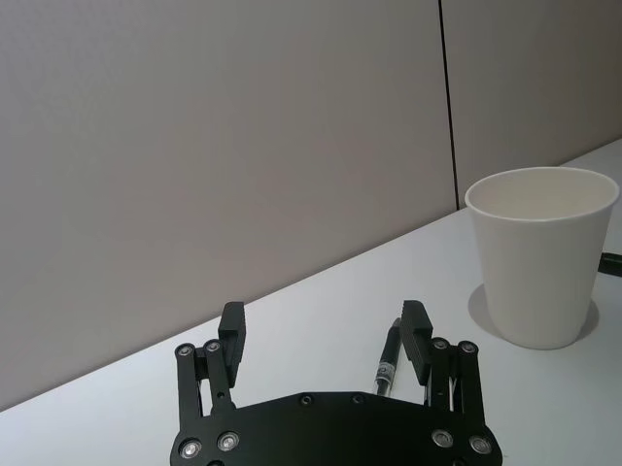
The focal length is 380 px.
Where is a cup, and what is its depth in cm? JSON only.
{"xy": [545, 282], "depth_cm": 23.3}
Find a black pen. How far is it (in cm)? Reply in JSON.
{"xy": [385, 374], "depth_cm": 27.8}
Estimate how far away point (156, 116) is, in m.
0.334
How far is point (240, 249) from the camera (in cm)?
40.6
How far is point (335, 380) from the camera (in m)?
0.298
